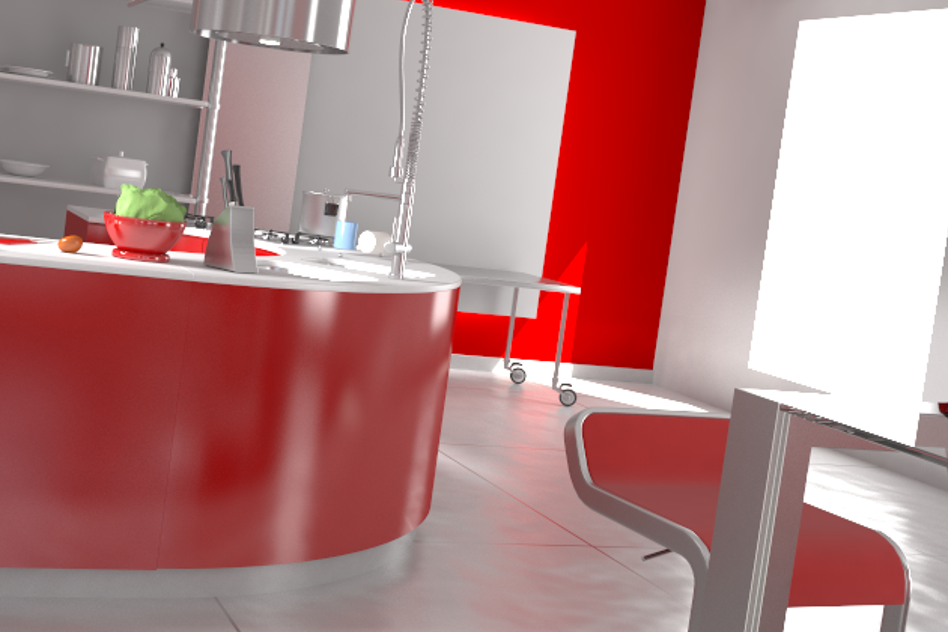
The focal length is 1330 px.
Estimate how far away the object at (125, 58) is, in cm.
693.3
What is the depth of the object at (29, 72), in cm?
675.2
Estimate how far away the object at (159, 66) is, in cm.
694.8
